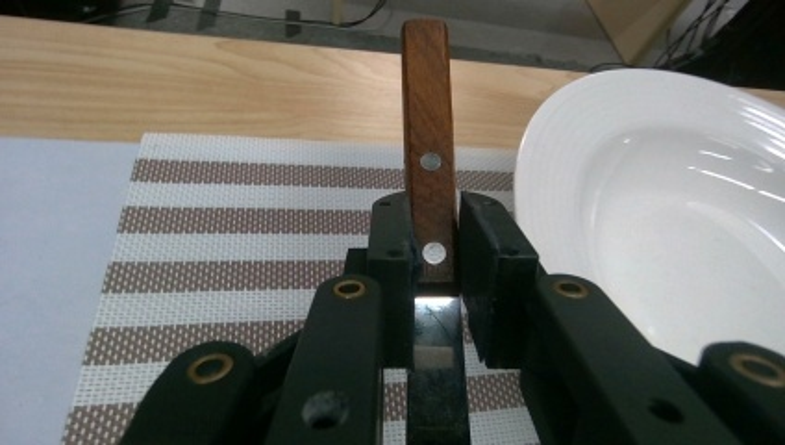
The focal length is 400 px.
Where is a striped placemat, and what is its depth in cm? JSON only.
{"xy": [247, 216], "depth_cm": 15.5}
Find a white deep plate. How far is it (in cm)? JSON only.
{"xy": [650, 169], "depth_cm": 19.2}
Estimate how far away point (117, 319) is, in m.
0.127
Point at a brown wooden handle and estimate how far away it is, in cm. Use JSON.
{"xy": [423, 34], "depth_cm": 11.8}
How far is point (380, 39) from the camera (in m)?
1.342
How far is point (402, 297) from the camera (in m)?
0.076
